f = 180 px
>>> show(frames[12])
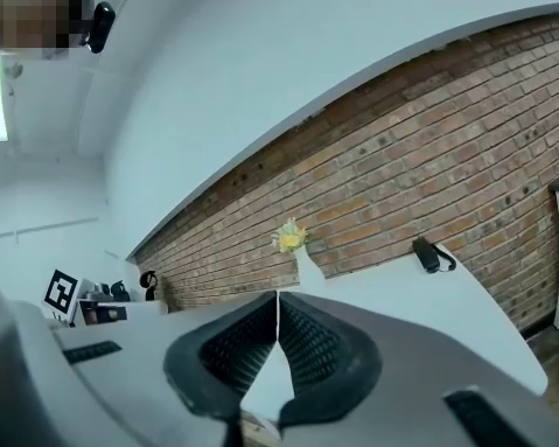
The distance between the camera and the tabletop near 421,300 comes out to 35.9 cm.
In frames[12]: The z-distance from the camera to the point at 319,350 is 7.5 cm.
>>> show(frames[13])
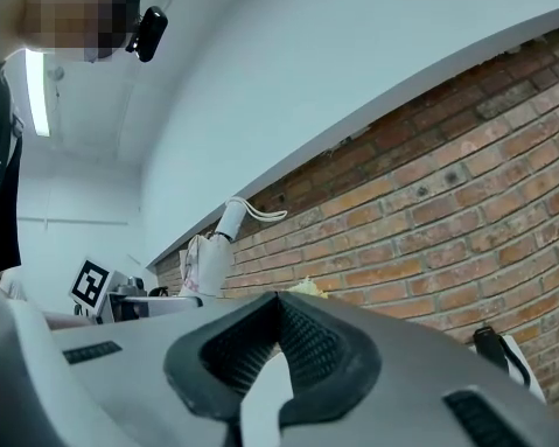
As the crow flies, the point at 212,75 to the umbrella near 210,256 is 116.4 cm.
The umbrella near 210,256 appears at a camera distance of 24.0 cm.
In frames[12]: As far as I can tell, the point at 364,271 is 67.1 cm from the camera.
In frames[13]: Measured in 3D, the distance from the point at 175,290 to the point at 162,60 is 223.0 cm.
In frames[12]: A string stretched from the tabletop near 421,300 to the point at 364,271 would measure 31.3 cm.
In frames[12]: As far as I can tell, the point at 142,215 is 132.6 cm from the camera.
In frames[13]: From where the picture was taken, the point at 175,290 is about 157.4 cm away.
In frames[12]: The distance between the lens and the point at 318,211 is 73.3 cm.
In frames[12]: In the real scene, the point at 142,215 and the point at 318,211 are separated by 147.8 cm, point to point.
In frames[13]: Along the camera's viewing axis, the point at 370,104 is 32.8 cm out.
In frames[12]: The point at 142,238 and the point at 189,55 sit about 154.0 cm from each other.
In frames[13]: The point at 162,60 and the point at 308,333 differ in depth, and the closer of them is the point at 308,333.
